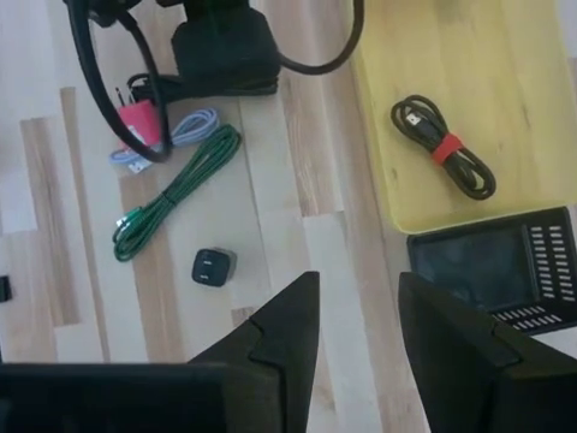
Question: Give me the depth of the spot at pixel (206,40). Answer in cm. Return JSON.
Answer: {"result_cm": 23.6}

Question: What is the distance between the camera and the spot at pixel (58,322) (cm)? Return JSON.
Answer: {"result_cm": 41.0}

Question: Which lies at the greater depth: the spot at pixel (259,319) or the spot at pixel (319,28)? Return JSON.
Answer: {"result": "spot at pixel (319,28)"}

